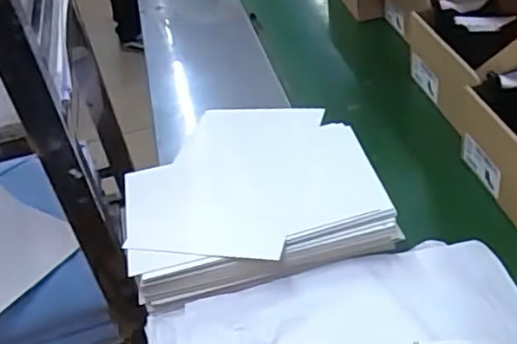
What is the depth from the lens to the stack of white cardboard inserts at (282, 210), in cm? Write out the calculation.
Edge pixels: (123, 247), (378, 176)
True span parallel to the image plane ≈ 35.9 cm
Span in pixels = √((378 - 123)² + (247 - 176)²) = 265 px
Focal length ≈ 590 px
Distance from the camera = focal length · true span / span in pixels = 590 · 35.9 / 265 = 79.9 cm
